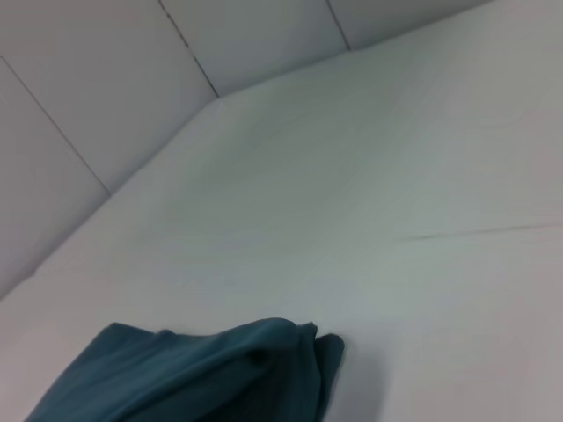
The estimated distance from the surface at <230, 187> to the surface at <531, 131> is 16.2 in.
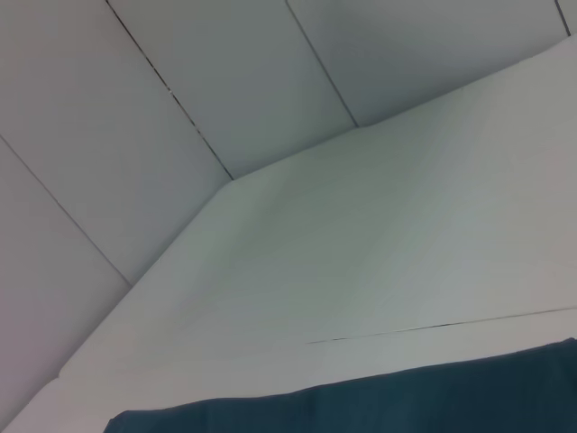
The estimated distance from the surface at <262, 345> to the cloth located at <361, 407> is 7.5 in.
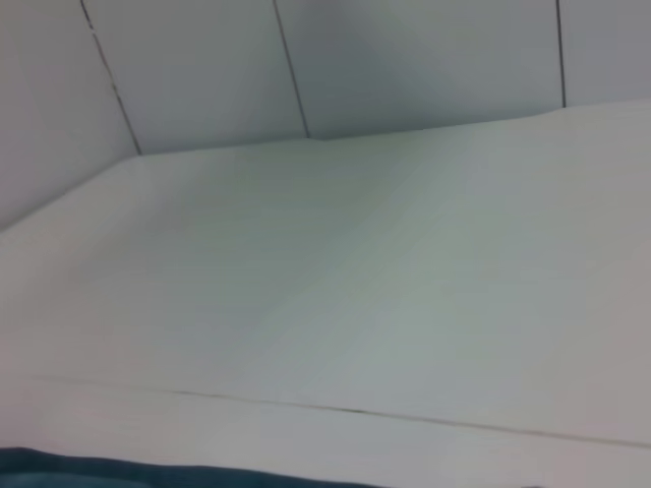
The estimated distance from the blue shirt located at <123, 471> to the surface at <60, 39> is 33.5 in.
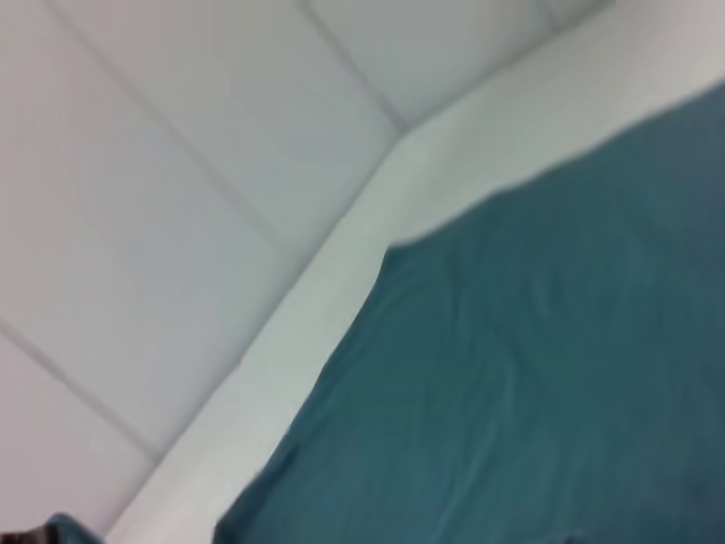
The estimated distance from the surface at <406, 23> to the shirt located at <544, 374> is 34.4 in.
